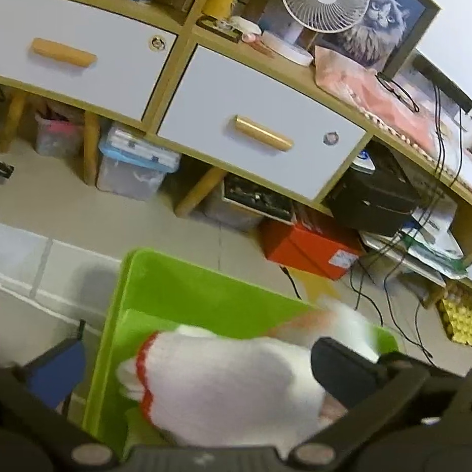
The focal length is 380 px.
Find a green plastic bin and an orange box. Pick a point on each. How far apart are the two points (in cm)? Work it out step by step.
Green plastic bin: pixel (159, 293), depth ~ 28.6 cm
Orange box: pixel (317, 245), depth ~ 89.8 cm
Offset in the image plane ~ 31.6 cm
Depth offset = 89.8 - 28.6 = 61.2 cm
Straight-line distance = sqrt(offset in the image plane**2 + depth offset**2) = sqrt(31.6**2 + 61.2**2) = 68.9 cm
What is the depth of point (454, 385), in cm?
7.7
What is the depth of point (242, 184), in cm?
82.8
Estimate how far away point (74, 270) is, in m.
0.302
